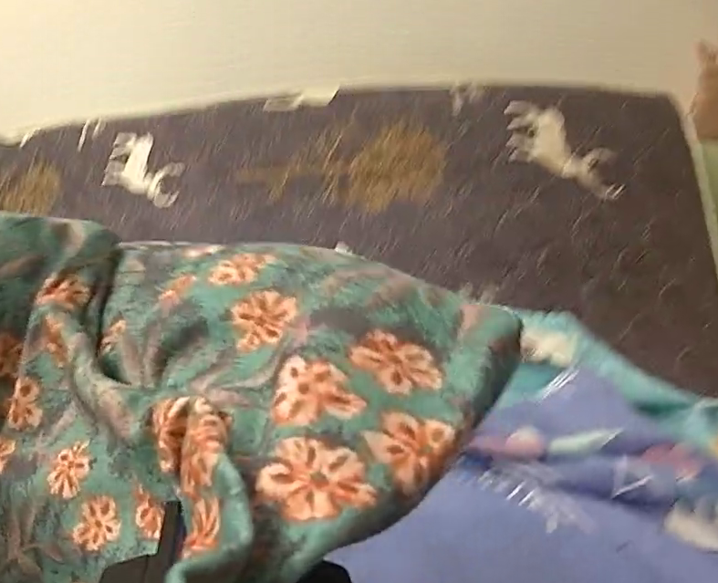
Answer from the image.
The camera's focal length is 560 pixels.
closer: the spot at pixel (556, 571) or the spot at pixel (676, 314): spot at pixel (556, 571)
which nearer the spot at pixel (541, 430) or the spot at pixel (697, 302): spot at pixel (541, 430)
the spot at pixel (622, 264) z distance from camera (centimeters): 98.4
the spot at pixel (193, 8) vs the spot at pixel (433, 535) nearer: spot at pixel (433, 535)
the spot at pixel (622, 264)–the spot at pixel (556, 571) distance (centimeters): 78.3
